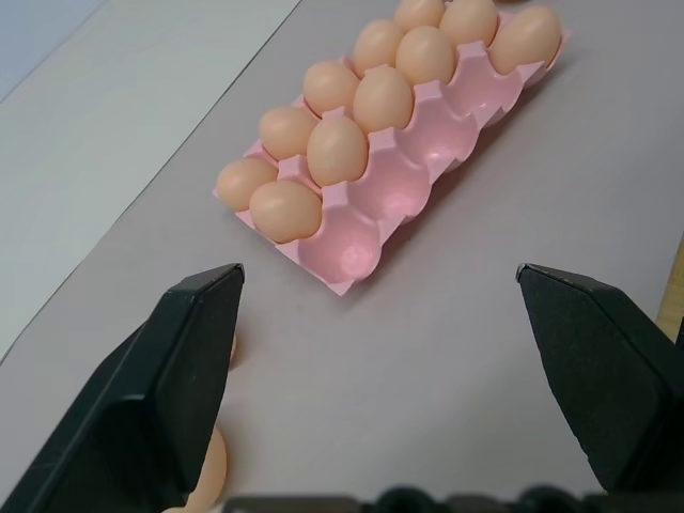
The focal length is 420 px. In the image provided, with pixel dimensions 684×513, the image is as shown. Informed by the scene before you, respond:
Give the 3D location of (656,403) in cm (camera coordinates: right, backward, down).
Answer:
(4.6, -6.1, 2.1)

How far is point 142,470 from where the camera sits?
2.50 inches

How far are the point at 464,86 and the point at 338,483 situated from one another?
0.816ft

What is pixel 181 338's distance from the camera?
66 mm

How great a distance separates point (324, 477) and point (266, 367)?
70 millimetres

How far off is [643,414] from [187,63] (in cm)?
50.8

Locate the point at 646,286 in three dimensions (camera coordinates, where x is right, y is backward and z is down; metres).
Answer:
(0.149, -0.204, 0.014)

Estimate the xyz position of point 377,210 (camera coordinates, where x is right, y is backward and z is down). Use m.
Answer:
(0.022, -0.260, -0.030)

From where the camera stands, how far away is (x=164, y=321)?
0.07 m

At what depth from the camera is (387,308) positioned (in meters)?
0.24

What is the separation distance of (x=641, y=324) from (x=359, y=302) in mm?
182

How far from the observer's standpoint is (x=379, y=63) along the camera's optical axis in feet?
0.98

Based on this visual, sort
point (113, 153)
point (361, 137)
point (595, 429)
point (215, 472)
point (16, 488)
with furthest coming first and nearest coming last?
1. point (113, 153)
2. point (361, 137)
3. point (215, 472)
4. point (595, 429)
5. point (16, 488)

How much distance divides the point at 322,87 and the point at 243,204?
0.10 meters

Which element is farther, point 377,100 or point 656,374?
point 377,100

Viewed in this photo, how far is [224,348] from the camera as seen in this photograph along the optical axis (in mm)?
88

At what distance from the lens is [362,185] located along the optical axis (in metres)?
0.26

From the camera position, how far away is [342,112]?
28.1 centimetres

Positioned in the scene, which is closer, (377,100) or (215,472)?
(215,472)

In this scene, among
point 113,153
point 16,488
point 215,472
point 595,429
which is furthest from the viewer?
point 113,153

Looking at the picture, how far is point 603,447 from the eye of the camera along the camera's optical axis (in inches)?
2.87

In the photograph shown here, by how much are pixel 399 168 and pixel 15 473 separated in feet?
1.02

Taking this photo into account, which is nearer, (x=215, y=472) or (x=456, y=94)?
(x=215, y=472)
